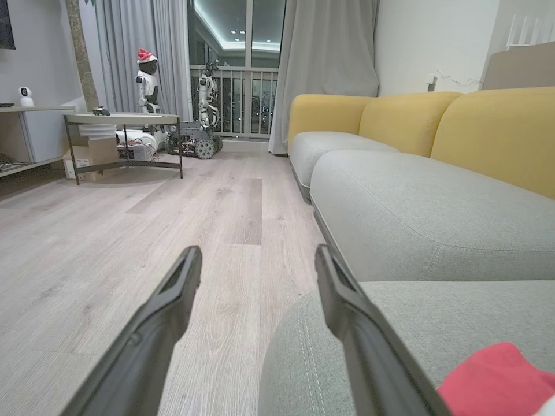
Operator: Estimate the camera's range to the surface at (210, 309).
Robot: approximately 0.82 metres
Operator: Estimate the distance from the camera to the surface at (73, 143).
Robot: approximately 1.91 metres
Operator: Length of the straight line joining the surface at (10, 133) and the surface at (210, 309)?
Robot: approximately 1.82 metres
Operator: Tell me which of the surface at (233, 30) and the surface at (149, 54) sits nearer to the lens.
Robot: the surface at (149, 54)
